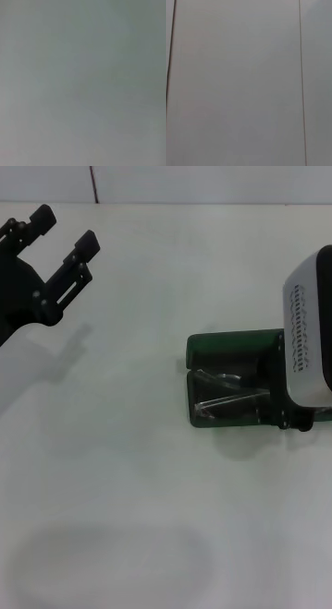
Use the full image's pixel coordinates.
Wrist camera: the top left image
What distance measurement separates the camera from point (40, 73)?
0.816 feet

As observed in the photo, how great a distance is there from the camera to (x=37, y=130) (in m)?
0.233

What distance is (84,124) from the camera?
0.239 meters

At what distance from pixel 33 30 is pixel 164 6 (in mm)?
97

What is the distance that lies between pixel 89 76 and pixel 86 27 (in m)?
0.036

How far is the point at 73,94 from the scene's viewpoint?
247 millimetres

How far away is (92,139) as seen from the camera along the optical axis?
9.28 inches

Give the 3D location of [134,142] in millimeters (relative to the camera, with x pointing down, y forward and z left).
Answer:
(34, 240, -29)

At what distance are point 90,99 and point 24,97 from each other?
3.8 centimetres

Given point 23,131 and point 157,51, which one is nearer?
point 23,131

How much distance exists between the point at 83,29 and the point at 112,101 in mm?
53

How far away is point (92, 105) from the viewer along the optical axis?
0.805ft

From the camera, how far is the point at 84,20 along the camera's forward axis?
0.272 m

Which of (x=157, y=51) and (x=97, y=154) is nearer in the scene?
(x=97, y=154)

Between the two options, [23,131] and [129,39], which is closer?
[23,131]

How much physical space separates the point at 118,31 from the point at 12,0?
7.0 cm

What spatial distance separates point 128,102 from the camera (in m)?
0.250

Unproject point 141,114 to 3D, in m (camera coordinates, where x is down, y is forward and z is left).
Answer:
(0.019, 0.249, -0.035)

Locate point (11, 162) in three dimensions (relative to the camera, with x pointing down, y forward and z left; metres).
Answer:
(0.041, 0.223, 0.036)

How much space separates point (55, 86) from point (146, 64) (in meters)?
0.061

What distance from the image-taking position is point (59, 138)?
23.3 centimetres
